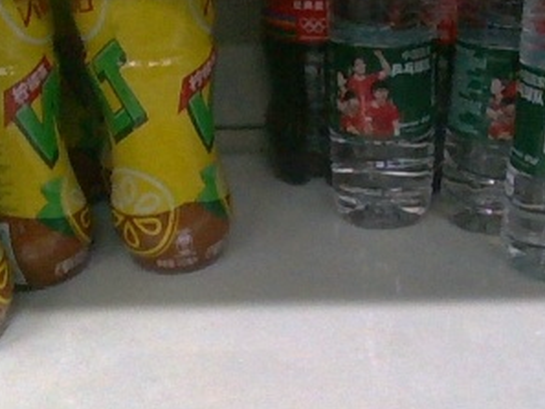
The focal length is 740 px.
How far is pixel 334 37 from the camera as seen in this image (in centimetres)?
43.3

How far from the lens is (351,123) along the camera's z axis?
44.3cm

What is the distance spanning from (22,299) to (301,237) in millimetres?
164

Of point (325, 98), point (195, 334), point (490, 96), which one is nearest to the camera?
point (195, 334)

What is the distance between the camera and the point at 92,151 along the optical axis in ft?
1.487

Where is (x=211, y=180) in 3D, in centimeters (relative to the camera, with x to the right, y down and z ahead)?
(-3.2, -1.2, 41.5)

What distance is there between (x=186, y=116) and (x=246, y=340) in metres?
0.119

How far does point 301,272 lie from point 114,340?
0.112m

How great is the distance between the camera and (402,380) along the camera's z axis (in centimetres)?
32.8

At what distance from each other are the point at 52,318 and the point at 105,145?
99 millimetres

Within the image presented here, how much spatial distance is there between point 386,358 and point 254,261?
0.121 meters

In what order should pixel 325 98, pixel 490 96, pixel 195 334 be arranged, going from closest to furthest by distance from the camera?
1. pixel 195 334
2. pixel 490 96
3. pixel 325 98

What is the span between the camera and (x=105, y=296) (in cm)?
41.0

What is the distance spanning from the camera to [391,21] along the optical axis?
0.413m

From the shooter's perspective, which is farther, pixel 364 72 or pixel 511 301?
pixel 364 72

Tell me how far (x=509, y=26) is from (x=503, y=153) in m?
0.072

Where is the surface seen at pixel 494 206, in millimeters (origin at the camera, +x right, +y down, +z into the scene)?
(136, 1, 443)

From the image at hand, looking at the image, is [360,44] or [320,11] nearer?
[360,44]

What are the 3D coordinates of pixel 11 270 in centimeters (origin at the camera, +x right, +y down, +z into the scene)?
(-13.7, 3.6, 40.8)

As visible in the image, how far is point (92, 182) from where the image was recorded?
475mm

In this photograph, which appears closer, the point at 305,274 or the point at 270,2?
the point at 305,274

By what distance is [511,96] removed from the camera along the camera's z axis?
1.353ft

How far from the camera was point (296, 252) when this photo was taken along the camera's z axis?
0.444 meters
